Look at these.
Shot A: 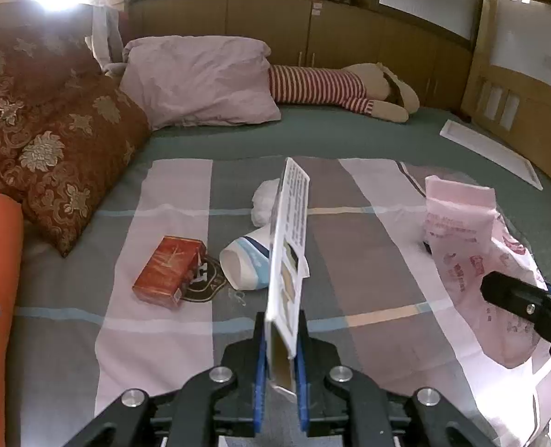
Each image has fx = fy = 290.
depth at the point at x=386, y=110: 953 millimeters
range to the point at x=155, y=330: 268 millimeters
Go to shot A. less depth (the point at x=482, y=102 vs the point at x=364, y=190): The point at x=364, y=190
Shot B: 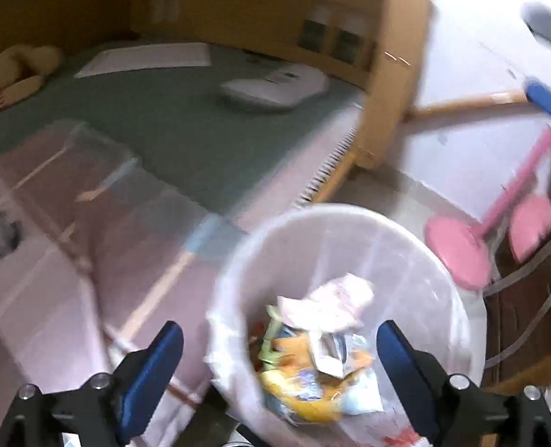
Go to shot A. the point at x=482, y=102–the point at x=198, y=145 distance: 1643 millimeters
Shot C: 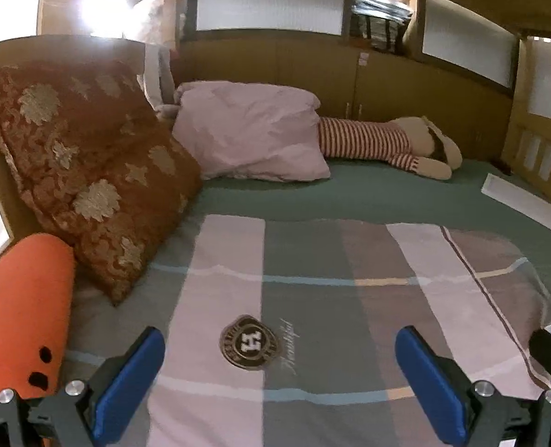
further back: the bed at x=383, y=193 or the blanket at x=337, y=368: The bed
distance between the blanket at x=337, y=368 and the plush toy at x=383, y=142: 909 millimeters
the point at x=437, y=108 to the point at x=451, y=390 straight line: 1578 millimeters
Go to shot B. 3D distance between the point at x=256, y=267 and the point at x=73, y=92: 843 millimeters
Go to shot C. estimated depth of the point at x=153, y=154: 509 millimeters
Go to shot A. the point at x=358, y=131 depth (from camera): 814 millimeters
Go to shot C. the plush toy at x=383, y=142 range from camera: 1000 millimeters
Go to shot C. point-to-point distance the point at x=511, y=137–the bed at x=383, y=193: 1310 millimeters
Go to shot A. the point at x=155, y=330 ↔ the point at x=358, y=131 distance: 775 millimeters
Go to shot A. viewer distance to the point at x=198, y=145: 641 millimeters
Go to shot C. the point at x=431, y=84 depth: 1186 millimeters
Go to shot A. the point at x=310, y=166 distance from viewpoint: 587 millimeters
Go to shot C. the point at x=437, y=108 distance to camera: 1245 millimeters
